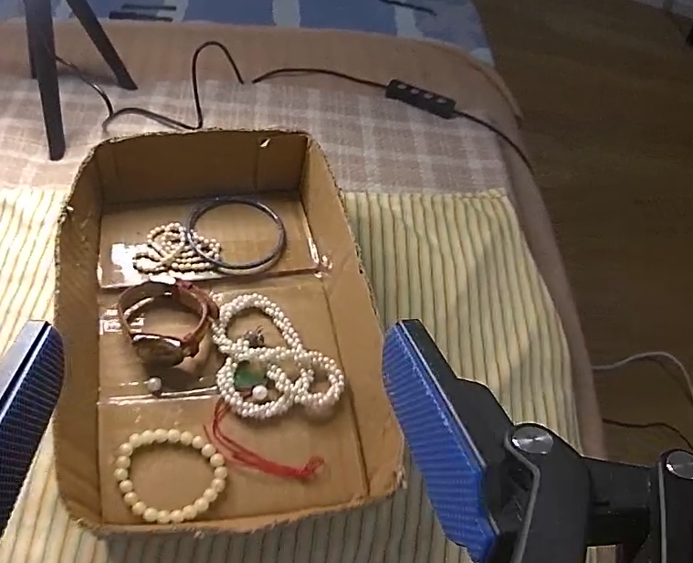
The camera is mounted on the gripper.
In the actual world, the surface at (386, 523) is how far from the surface at (37, 159) (millimeters)? Number only.
389
Given the surface at (536, 132) and the surface at (386, 523), return the one farther from the camera.
surface at (536, 132)
How much distance separates the camera from the surface at (92, 32) (millimeters)? Number only.
420
how far away is the surface at (262, 355) from the camera in this shot
(Unit: millimeters) Number only.
333
Measure the straight-line distance from the surface at (92, 32) to the surface at (262, 355). (Unit: millimeters) Number only.
322
